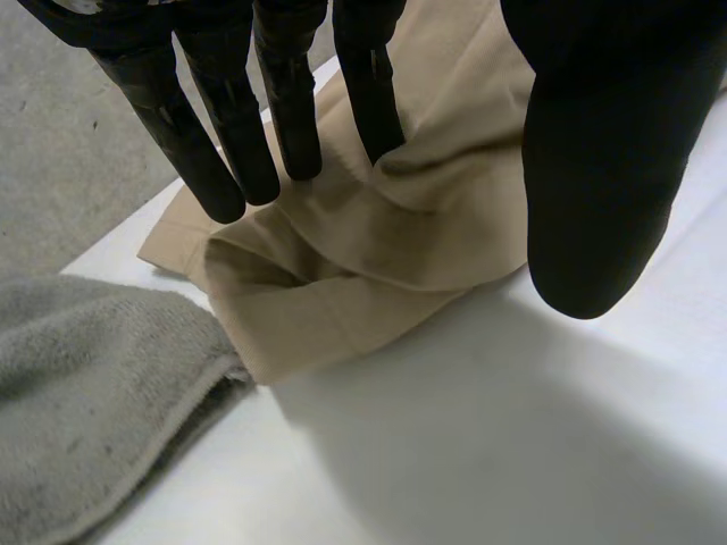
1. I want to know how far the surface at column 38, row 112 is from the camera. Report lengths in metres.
0.477
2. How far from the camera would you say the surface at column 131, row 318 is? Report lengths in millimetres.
222
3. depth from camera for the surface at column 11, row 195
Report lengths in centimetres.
49.2
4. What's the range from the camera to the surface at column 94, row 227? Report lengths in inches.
21.4
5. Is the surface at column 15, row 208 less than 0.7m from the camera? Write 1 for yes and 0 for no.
1
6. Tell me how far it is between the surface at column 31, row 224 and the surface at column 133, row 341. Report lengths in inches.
16.3
